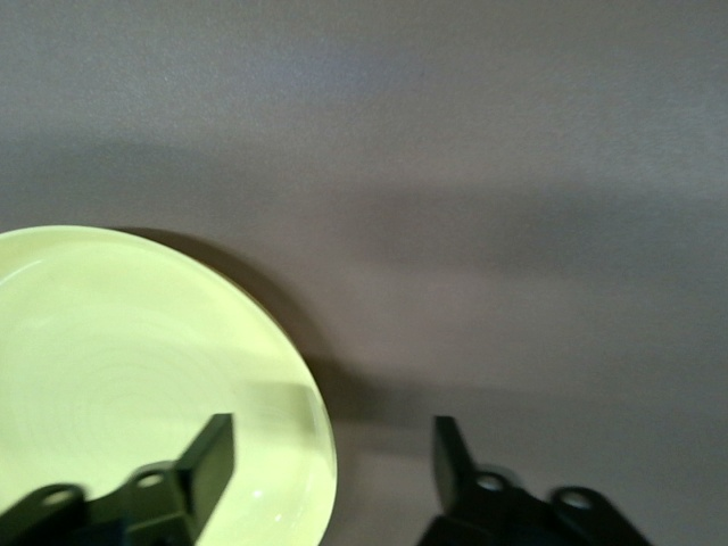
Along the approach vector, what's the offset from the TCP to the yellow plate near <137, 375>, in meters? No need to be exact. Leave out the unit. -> 0.02
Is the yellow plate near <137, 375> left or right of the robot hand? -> left
